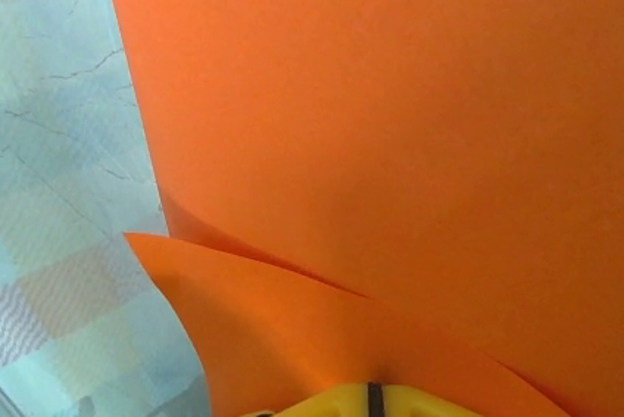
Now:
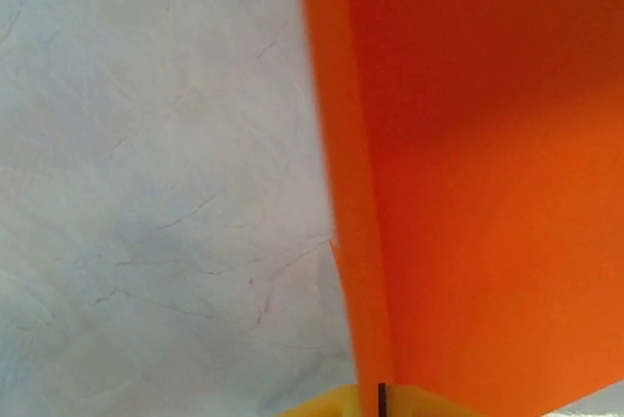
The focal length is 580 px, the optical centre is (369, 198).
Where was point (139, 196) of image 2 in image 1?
[29, 16]
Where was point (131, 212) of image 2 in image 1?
[21, 40]
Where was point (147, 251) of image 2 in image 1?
[39, 107]
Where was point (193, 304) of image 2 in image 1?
[87, 205]
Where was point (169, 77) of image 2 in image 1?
out of view
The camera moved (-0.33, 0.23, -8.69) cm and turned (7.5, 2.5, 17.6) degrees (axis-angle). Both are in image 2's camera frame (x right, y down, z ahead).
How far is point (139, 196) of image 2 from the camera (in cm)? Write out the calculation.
Same point in image 1: (29, 16)
Lens distortion: small
Without the rotation = (29, 16) rotated by (-7.5, -2.5, -17.6) degrees = (-27, 206)
Shift in x = -27 - 139 = -166 px
Pixels from centre = -27 - 369 = -396 px
Depth = (focal length * move right - pixels from centre * move ahead) / shift = (580 * (-0.33) - (-396) * (-8.69)) / (-166) = (-191.4 - 3441.24) / (-166) = -3632.64 / (-166) = 21.9 cm
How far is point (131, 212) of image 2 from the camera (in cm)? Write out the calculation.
Same point in image 1: (21, 40)
Lens distortion: small
Without the rotation = (21, 40) rotated by (-7.5, -2.5, -17.6) degrees = (-29, 231)
Shift in x = -29 - 131 = -160 px
Pixels from centre = -29 - 369 = -398 px
Depth = (focal length * move right - pixels from centre * move ahead) / shift = (580 * (-0.33) - (-398) * (-8.69)) / (-160) = (-191.4 - 3458.62) / (-160) = -3650.02 / (-160) = 22.8 cm
